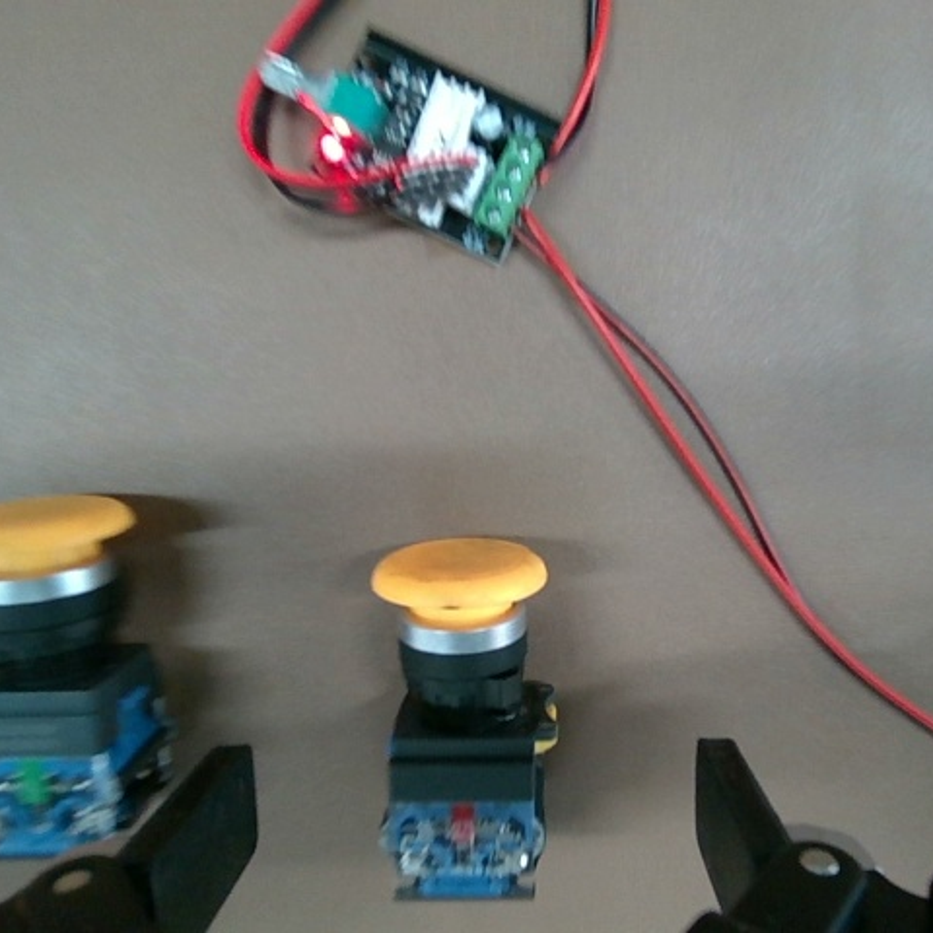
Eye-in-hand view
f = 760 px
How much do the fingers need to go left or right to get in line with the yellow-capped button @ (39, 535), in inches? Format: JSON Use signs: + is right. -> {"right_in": -3.7}
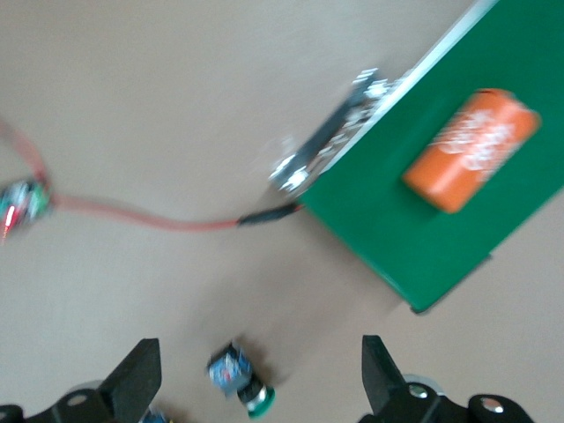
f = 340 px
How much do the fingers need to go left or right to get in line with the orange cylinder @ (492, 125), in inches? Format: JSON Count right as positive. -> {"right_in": 6.2}
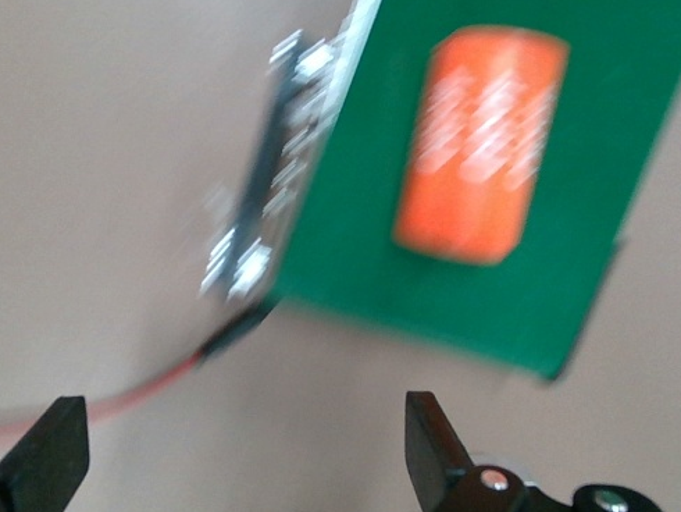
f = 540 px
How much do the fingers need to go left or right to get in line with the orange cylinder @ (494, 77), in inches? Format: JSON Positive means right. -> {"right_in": 3.7}
